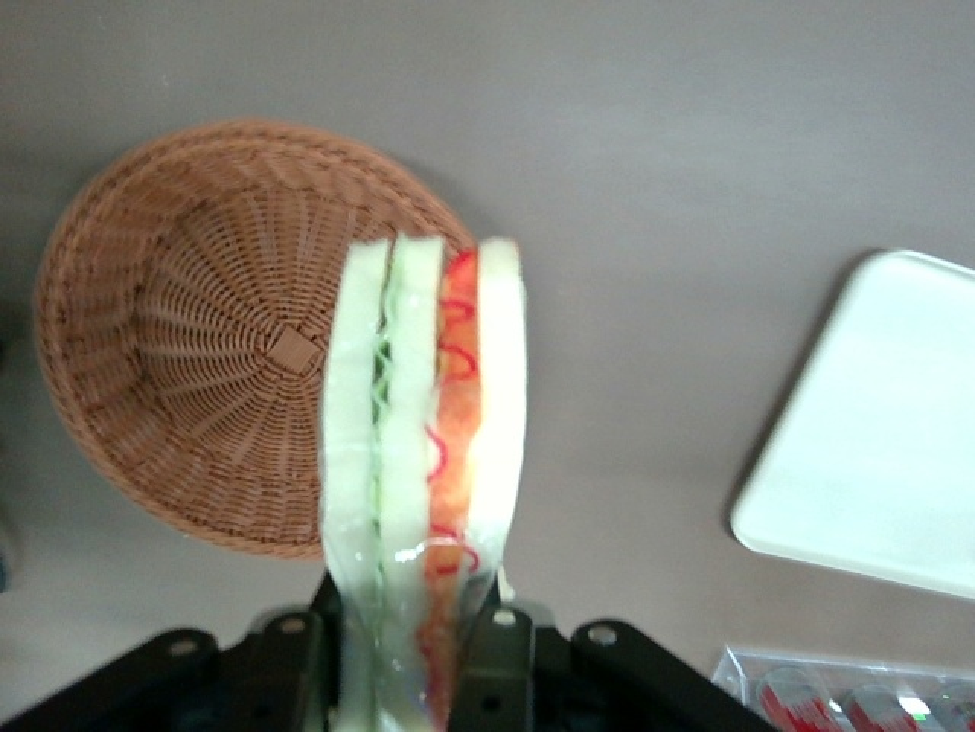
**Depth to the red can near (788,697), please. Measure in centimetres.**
53.6cm

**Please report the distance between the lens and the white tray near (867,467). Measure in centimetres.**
48.7cm

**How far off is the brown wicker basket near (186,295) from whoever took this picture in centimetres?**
38.8cm

